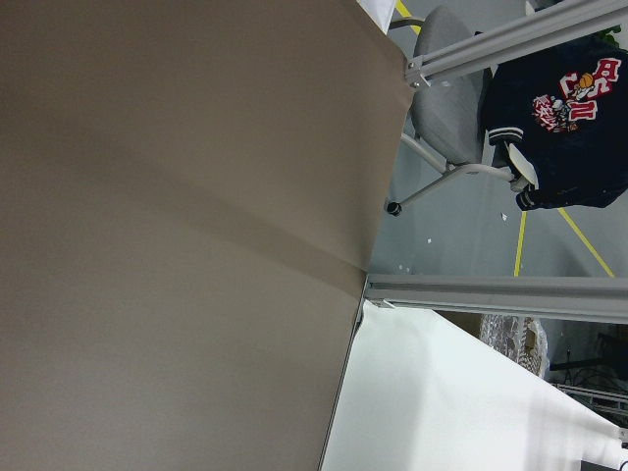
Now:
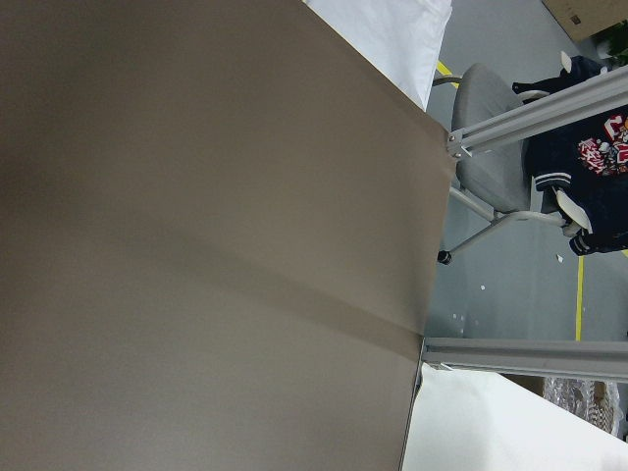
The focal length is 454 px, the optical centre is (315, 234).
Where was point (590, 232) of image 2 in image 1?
[536, 187]
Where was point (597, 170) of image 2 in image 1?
[548, 127]
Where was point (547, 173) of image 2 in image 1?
[500, 127]
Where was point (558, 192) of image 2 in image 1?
[510, 146]
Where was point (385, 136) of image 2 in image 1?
[338, 53]
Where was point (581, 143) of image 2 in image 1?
[536, 99]
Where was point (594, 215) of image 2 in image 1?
[541, 170]
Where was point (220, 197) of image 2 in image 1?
[138, 96]
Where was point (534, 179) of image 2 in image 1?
[487, 132]
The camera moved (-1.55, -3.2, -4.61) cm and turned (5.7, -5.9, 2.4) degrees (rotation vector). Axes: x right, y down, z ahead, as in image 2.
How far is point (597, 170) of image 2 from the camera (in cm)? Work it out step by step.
In image 1: (548, 127)
Lens distortion: small
Without the rotation = (548, 127) rotated by (-5.7, 5.9, -2.4) degrees = (601, 158)
Parallax in y = 158 - 170 = -12 px
Pixels from centre = 158 - 234 = -76 px
Depth = (focal length * move down - pixels from centre * move ahead) / parallax = (454 * (-3.2) - (-76) * (-4.61)) / (-12) = (-1452.8 - 350.36) / (-12) = -1803.16 / (-12) = 150.3 cm
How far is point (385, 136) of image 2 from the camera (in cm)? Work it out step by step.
In image 1: (338, 53)
Lens distortion: small
Without the rotation = (338, 53) rotated by (-5.7, 5.9, -2.4) degrees = (377, 100)
Parallax in y = 100 - 136 = -36 px
Pixels from centre = 100 - 234 = -134 px
Depth = (focal length * move down - pixels from centre * move ahead) / parallax = (454 * (-3.2) - (-134) * (-4.61)) / (-36) = (-1452.8 - 617.74) / (-36) = -2070.54 / (-36) = 57.5 cm
